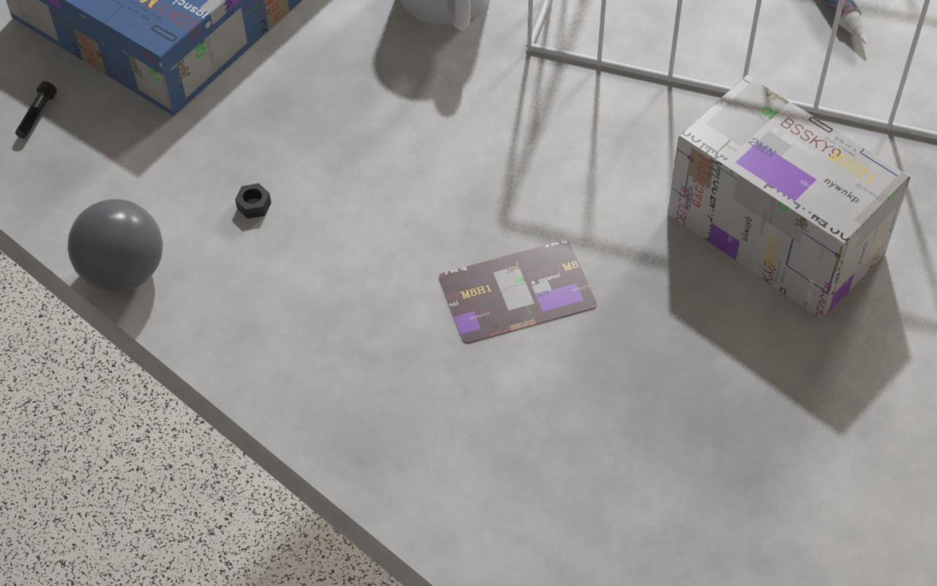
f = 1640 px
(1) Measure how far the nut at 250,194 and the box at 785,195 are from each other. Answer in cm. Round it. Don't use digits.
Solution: Thirty-four centimetres
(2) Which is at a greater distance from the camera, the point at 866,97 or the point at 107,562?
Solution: The point at 107,562
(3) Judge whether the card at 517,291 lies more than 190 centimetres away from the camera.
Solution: Nope
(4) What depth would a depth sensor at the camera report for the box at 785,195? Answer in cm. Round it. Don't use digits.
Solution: Ninety-five centimetres
